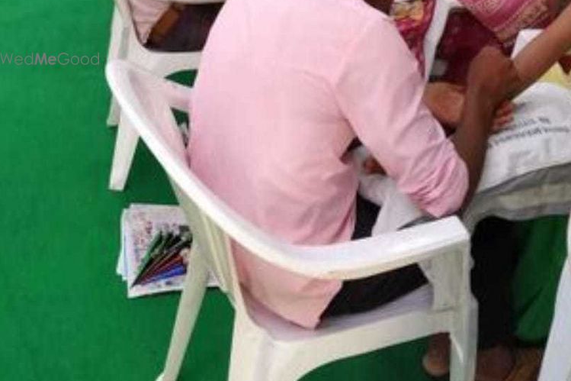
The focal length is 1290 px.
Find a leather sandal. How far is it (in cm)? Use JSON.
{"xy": [518, 374], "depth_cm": 274.4}
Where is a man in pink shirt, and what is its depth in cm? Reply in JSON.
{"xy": [332, 99], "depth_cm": 219.1}
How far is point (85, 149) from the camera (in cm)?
350.3
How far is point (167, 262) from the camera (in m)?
3.00
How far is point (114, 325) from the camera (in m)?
2.83
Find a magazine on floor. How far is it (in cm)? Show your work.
Position in the image: (153, 248)
Edge pixels: (152, 293), (155, 204)
Apparent size = sqrt((155 - 152)**2 + (293 - 204)**2) = 89 px
Physical size ~ 20.9 cm
Distance from the camera = focal length * physical size / apparent size = 1290 * 20.9 / 89 = 302.9 cm
